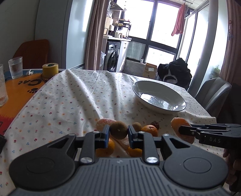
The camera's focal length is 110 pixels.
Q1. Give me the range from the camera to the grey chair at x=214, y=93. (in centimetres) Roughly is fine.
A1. 89 cm

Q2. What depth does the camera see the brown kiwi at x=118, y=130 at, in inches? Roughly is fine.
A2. 5 in

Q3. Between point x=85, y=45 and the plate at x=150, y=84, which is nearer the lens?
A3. The plate at x=150, y=84

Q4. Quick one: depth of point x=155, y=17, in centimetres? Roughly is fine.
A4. 209 cm

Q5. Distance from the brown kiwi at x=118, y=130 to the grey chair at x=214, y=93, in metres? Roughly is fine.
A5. 1.28 m

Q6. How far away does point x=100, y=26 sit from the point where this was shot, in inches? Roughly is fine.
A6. 42 in

